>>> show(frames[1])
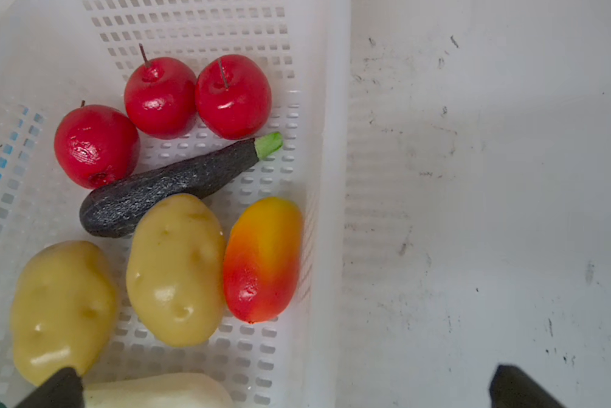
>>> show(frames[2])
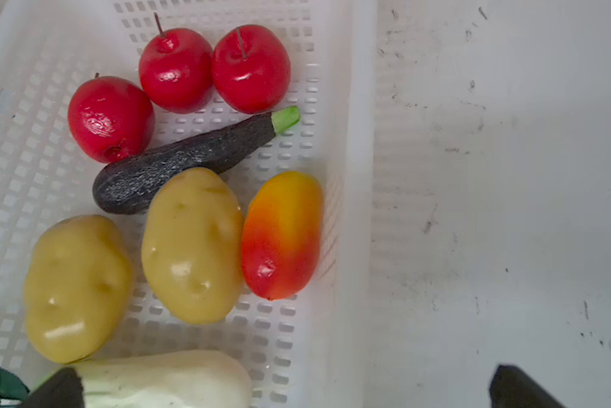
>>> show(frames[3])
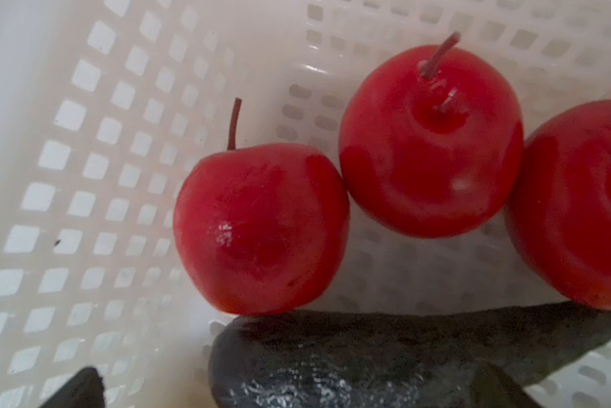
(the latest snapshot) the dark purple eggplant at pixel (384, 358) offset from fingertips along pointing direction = 1.2 inches
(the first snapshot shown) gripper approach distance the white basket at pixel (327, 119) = 5.9 inches
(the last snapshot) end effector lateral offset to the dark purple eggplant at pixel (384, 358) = right 1.3 inches
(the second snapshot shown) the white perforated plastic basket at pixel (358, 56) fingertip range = 6.6 inches
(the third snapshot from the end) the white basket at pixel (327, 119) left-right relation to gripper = right
